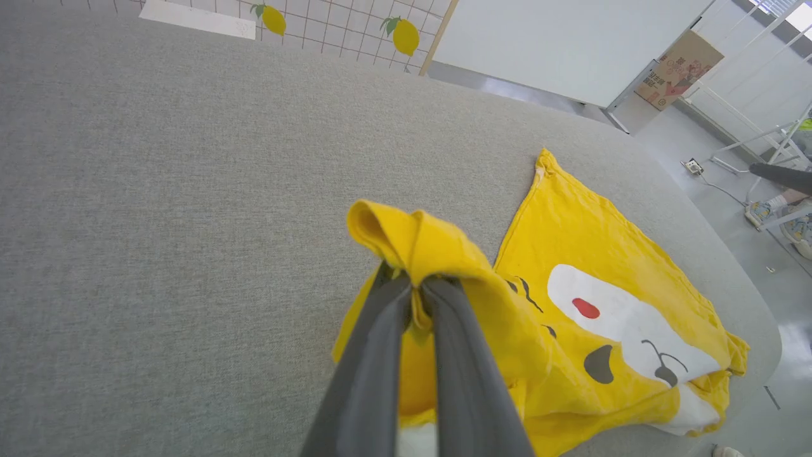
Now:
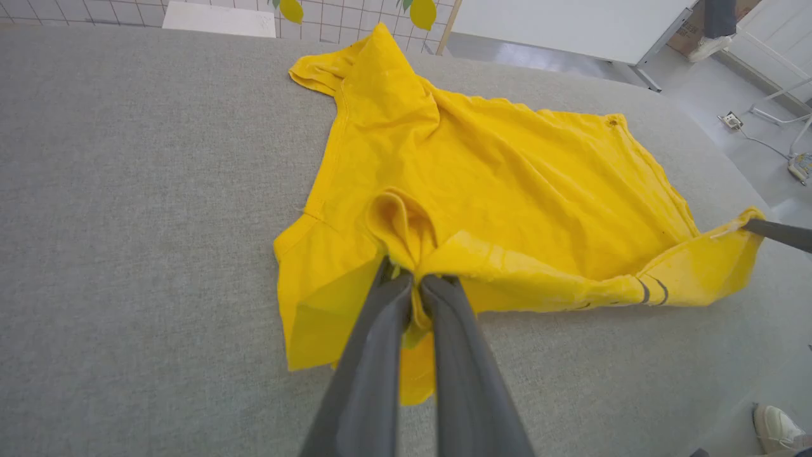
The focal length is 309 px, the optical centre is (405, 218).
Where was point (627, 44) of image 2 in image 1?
[597, 88]
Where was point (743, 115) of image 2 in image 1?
[704, 162]
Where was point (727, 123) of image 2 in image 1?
[689, 169]
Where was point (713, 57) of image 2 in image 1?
[677, 107]
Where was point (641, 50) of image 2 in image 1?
[611, 95]
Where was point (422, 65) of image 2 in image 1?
[392, 80]
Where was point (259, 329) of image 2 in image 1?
[159, 339]
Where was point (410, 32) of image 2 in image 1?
[392, 56]
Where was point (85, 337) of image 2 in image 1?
out of view
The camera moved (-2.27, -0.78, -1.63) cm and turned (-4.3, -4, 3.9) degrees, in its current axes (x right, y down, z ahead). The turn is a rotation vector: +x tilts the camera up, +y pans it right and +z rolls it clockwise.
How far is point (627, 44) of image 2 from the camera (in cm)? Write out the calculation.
Same point in image 1: (597, 88)
Lens distortion: small
Without the rotation = (597, 88) rotated by (4.3, 4, -3.9) degrees = (625, 38)
Disparity in y = 38 - 44 = -6 px, too small to triangulate
Depth ~ 135.4 cm
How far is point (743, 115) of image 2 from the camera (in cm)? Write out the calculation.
Same point in image 1: (704, 162)
Lens distortion: too large to triangulate
Depth ~ 188.4 cm
